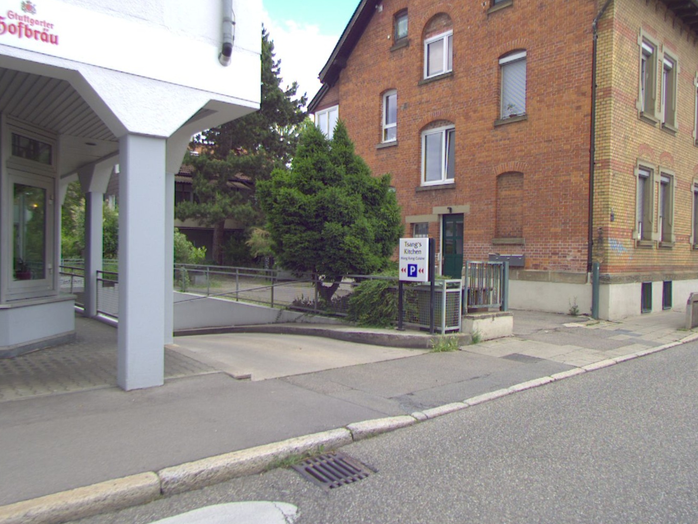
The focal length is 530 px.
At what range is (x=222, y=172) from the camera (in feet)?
95.3

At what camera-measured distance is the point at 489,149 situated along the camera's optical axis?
51.1 ft

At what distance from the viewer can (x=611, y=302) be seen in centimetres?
1299

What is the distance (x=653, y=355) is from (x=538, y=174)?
667 cm

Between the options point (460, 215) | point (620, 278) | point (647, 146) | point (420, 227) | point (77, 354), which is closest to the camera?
point (77, 354)

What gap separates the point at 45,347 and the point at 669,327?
12.2 m

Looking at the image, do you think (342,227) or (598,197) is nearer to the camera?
(342,227)

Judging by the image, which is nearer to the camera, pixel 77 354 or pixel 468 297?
pixel 77 354

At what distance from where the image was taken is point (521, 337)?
9.75 meters

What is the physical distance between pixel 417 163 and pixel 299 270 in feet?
23.4

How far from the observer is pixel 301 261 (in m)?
11.7

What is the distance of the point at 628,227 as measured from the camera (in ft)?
44.5

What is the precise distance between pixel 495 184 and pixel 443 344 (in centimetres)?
802

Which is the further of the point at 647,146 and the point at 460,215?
the point at 460,215

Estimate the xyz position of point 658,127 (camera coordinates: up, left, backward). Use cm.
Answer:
(364, -866, -1496)

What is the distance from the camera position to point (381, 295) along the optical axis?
10.1 meters

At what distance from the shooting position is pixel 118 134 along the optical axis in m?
5.55

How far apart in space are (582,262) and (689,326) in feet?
8.89

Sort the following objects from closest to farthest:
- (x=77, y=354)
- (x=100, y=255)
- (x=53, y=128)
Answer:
1. (x=77, y=354)
2. (x=53, y=128)
3. (x=100, y=255)

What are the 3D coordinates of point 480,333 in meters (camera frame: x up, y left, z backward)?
(-1.21, -2.31, -9.31)

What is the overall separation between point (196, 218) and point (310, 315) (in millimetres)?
22404

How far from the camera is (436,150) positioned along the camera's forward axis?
1871 centimetres

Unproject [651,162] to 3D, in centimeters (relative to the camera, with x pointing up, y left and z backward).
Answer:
(263, -825, -1458)
